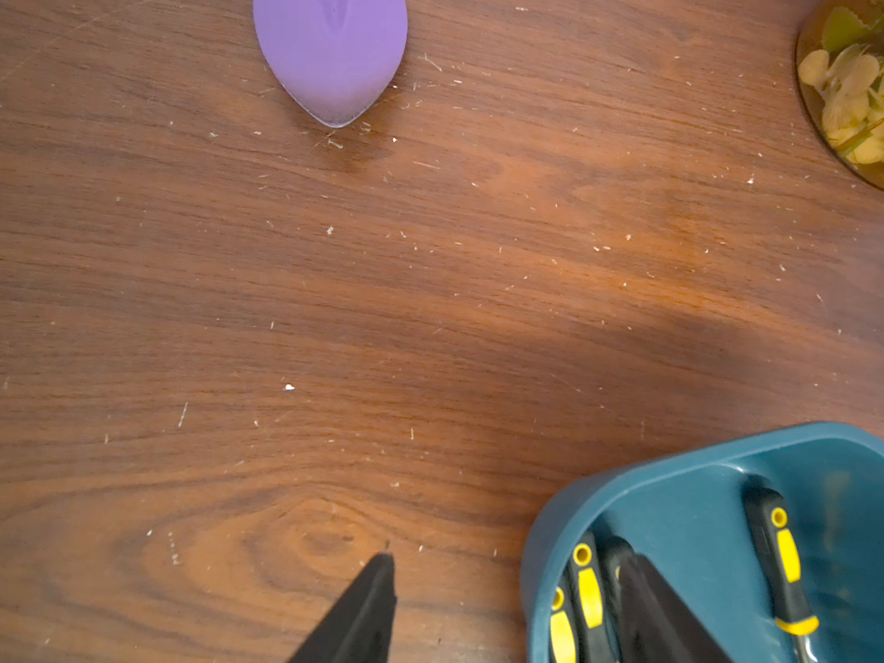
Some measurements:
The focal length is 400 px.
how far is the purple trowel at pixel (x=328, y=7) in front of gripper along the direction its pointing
7.5 inches

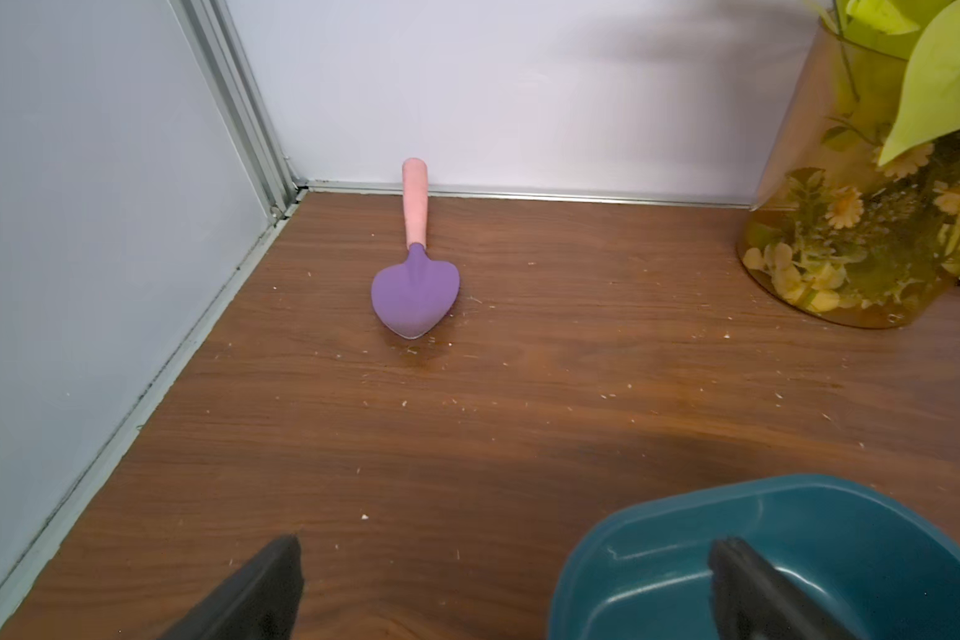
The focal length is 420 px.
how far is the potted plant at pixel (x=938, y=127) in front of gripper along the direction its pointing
5.2 inches

